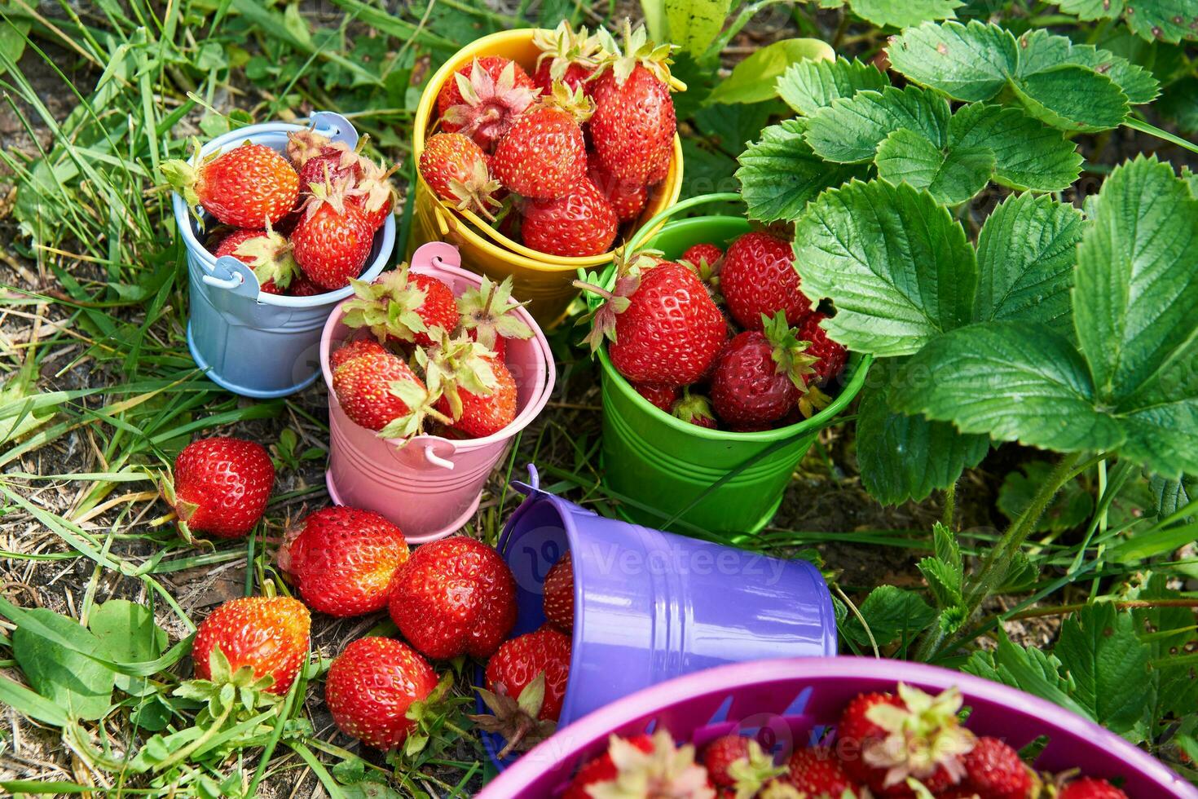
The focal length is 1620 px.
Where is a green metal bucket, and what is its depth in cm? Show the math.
Pixel: (693, 453)
Edges: (690, 199), (707, 532)
Apparent span = √((707 - 690)² + (532 - 199)²) = 333 px
True span ≈ 9.0 cm
Depth = focal length · true span / apparent span = 1620 · 9.0 / 333 = 43.8 cm
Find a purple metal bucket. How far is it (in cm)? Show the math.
Pixel: (657, 600)
Edges: (515, 576), (834, 632)
Apparent span = √((834 - 515)² + (632 - 576)²) = 324 px
True span ≈ 8.1 cm
Depth = focal length · true span / apparent span = 1620 · 8.1 / 324 = 40.5 cm
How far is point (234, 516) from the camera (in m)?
0.427
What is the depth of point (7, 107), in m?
0.481
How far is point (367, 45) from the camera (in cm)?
52.0
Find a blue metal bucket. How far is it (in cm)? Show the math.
Pixel: (252, 315)
Edges: (242, 395), (292, 124)
Apparent span = √((292 - 242)² + (395 - 124)²) = 276 px
True span ≈ 7.4 cm
Depth = focal length · true span / apparent span = 1620 · 7.4 / 276 = 43.4 cm
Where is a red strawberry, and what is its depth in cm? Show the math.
Pixel: (634, 112)
Edges: (628, 23), (634, 183)
Apparent span = √((634 - 628)² + (183 - 23)²) = 160 px
True span ≈ 4.3 cm
Depth = focal length · true span / apparent span = 1620 · 4.3 / 160 = 43.5 cm
